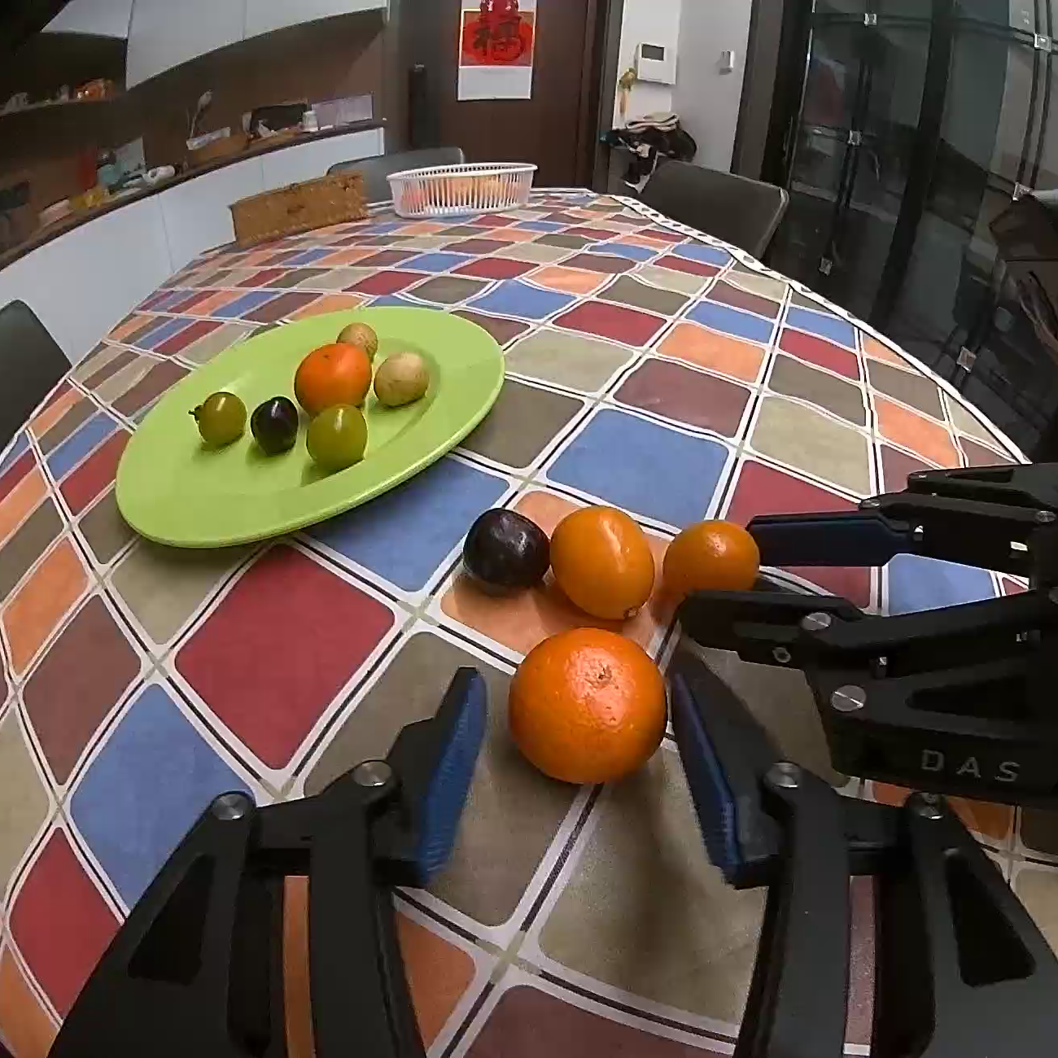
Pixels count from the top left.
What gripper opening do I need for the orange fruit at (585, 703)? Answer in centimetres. Something like 3.7 centimetres.
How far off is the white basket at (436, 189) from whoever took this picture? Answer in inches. About 24.9 inches from the camera.
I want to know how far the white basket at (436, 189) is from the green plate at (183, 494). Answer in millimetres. About 727 millimetres, straight-line.
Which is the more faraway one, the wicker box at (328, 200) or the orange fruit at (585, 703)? I'd go with the wicker box.
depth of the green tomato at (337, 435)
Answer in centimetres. It's about 18.4 centimetres away.
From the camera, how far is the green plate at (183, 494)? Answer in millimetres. 176 millimetres or so.
